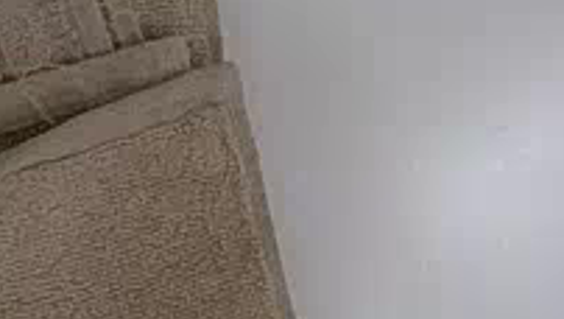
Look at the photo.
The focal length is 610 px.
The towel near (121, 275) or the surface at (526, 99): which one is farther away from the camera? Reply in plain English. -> When the towel near (121, 275) and the surface at (526, 99) are compared by camera distance, the farther is the surface at (526, 99).
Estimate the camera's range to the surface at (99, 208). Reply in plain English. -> The surface at (99, 208) appears at a camera distance of 20.5 cm.
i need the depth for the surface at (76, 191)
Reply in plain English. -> The distance between the lens and the surface at (76, 191) is 20.1 cm.
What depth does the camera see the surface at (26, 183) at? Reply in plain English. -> The range from the camera to the surface at (26, 183) is 19.3 cm.
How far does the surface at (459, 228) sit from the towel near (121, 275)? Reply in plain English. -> Measured in 3D, the distance from the towel near (121, 275) to the surface at (459, 228) is 17.1 cm.
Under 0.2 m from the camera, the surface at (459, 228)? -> No
